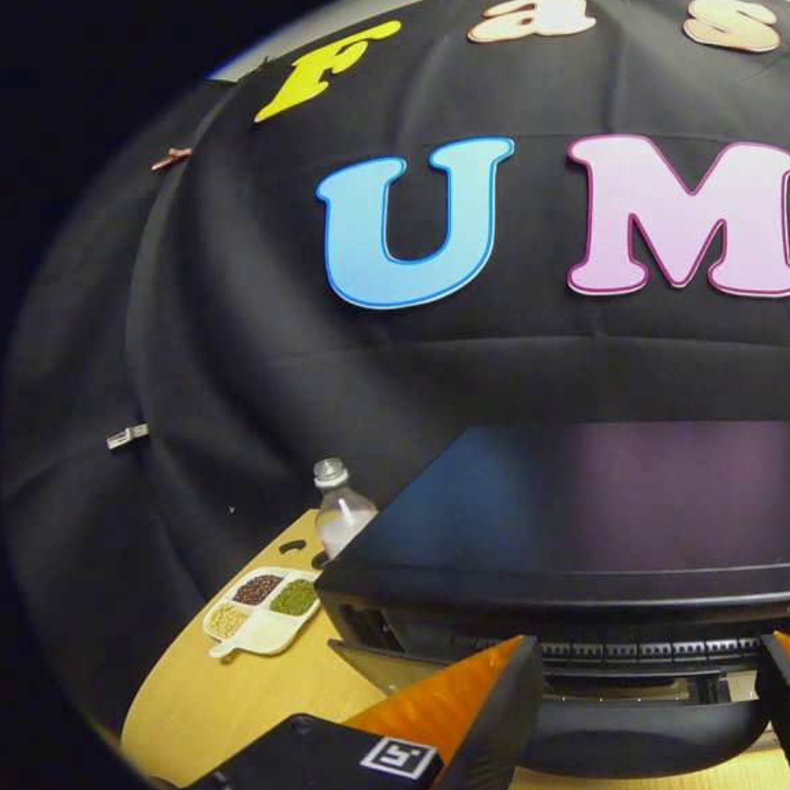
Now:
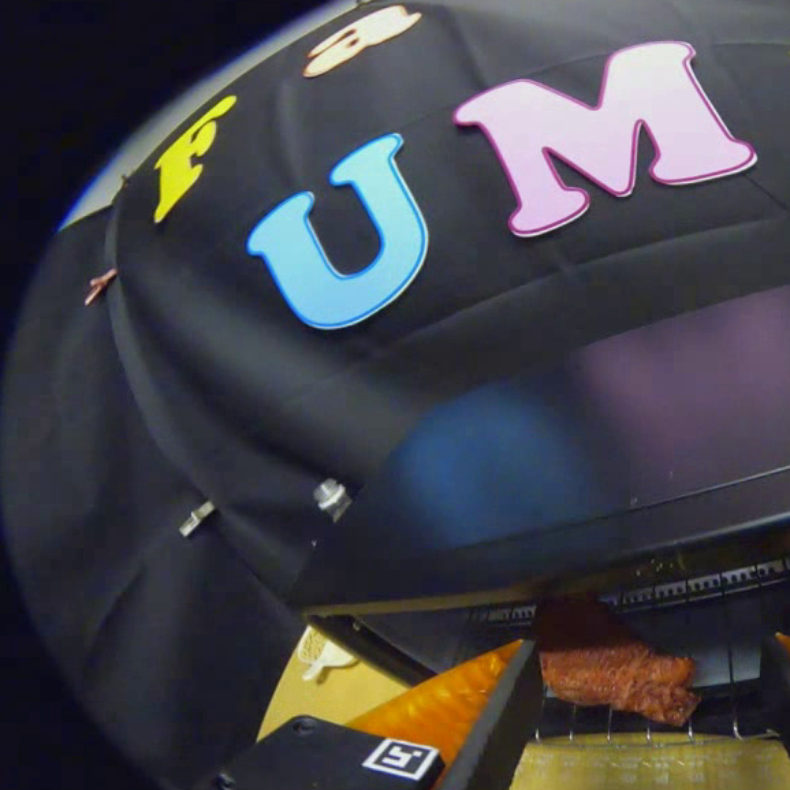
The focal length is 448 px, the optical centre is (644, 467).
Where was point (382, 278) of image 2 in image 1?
[428, 275]
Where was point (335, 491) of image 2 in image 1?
[339, 474]
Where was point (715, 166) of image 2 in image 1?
[763, 285]
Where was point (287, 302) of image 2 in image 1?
[325, 261]
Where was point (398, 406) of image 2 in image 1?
[380, 406]
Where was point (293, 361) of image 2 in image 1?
[299, 321]
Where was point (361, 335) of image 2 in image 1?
[380, 323]
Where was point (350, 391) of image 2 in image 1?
[341, 373]
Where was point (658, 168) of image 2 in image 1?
[716, 271]
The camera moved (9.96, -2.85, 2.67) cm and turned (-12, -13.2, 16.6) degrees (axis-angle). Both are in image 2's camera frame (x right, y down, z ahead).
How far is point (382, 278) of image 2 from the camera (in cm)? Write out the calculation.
Same point in image 1: (428, 275)
Lens distortion: too large to triangulate
Depth ≈ 53.6 cm
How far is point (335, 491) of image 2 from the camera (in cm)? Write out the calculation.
Same point in image 1: (339, 474)
Lens distortion: too large to triangulate
Depth ≈ 33.3 cm
